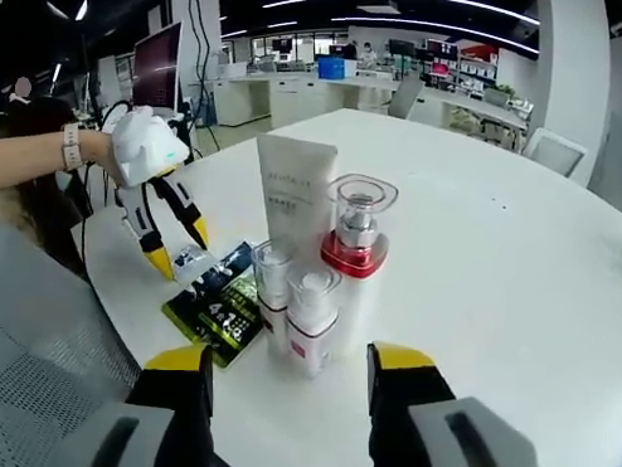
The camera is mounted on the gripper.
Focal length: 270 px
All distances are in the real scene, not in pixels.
The segment joining the spot at pixel <217, 120> and the spot at pixel <330, 140> has a length of 332 cm.
Seen from the camera, the spot at pixel <227, 122> lies at a depth of 332 cm.
Taking depth into account, the spot at pixel <227, 122> and the spot at pixel <154, 205> are 334 cm apart.
The camera sees the spot at pixel <330, 140> at a depth of 73 cm.
Relative to the camera, the spot at pixel <154, 205> sits at a depth of 45 cm.
